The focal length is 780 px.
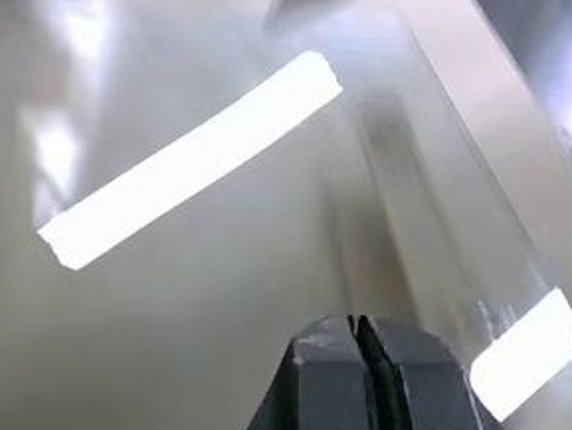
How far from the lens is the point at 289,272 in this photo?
0.221 meters

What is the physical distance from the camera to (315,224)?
0.783ft

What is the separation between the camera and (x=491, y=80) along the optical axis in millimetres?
340

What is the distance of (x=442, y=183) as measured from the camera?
0.266 meters

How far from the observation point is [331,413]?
69 millimetres

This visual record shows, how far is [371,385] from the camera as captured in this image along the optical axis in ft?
0.246
